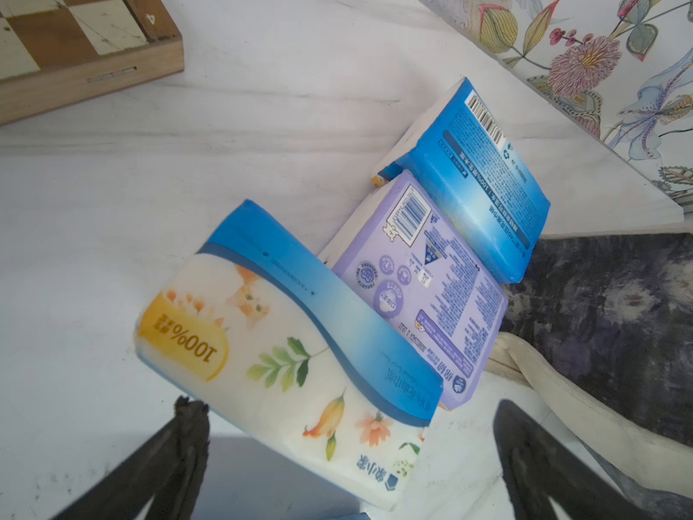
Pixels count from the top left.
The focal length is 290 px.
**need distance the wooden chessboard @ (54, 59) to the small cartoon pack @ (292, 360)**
179 millimeters

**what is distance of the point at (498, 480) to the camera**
280 millimeters

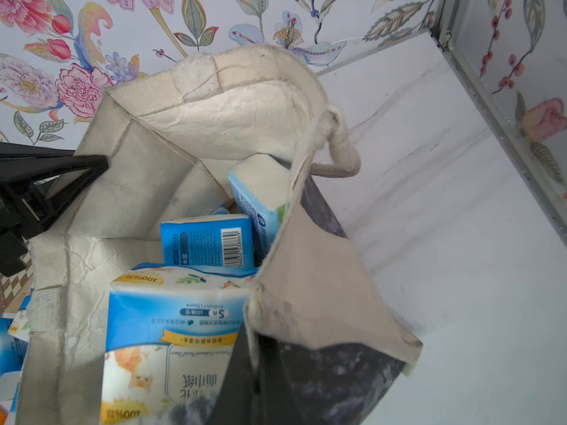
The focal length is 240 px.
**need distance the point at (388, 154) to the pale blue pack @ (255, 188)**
271 millimeters

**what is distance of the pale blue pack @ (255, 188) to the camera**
235 millimeters

